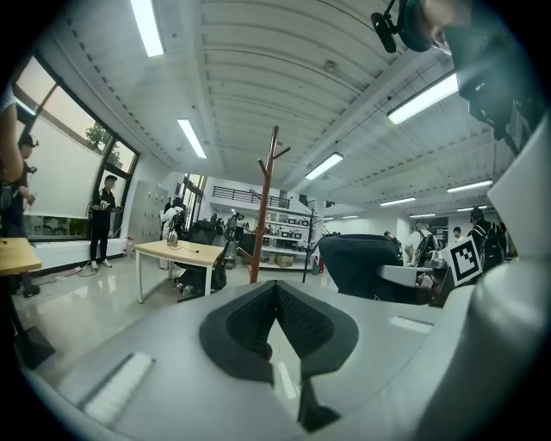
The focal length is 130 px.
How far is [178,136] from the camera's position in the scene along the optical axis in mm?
2095

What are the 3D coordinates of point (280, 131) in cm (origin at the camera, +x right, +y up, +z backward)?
(8.3, 149.1, -195.7)

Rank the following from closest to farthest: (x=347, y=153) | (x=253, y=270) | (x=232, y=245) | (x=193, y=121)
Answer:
(x=253, y=270) < (x=193, y=121) < (x=347, y=153) < (x=232, y=245)

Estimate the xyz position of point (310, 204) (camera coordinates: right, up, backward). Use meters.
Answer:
(1.280, 0.538, -4.638)

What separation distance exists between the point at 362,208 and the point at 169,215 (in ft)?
19.135

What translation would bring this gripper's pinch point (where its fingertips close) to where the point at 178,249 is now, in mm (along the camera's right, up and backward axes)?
(-1221, -325, -1283)

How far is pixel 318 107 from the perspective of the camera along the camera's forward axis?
1370 mm

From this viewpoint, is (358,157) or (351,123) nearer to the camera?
(351,123)

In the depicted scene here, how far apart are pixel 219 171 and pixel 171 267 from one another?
2962 mm

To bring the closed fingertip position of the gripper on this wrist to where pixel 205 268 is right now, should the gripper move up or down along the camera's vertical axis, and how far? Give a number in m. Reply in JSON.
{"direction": "down", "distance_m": 0.482}

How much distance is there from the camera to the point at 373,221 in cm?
444.8

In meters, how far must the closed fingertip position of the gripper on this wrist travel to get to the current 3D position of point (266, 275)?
3.319

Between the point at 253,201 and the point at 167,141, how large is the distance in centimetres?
318.5

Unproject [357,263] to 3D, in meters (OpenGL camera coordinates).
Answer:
(0.144, -0.078, -0.199)

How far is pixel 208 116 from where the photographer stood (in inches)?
60.22

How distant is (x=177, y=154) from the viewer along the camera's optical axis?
2.806 metres

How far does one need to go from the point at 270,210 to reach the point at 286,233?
0.816 m

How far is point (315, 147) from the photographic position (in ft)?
6.976

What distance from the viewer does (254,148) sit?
8.355ft

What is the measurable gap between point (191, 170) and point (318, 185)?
4.096 metres

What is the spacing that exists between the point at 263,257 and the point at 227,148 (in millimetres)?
3021

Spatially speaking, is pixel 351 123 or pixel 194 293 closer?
pixel 351 123

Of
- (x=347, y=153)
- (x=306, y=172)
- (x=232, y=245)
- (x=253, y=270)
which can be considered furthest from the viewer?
(x=232, y=245)

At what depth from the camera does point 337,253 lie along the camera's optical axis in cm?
21.7

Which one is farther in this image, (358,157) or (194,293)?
(358,157)

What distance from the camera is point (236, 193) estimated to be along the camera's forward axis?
14.872 feet

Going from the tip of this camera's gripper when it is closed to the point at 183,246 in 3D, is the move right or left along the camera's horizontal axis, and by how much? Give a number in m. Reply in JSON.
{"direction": "left", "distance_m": 1.272}
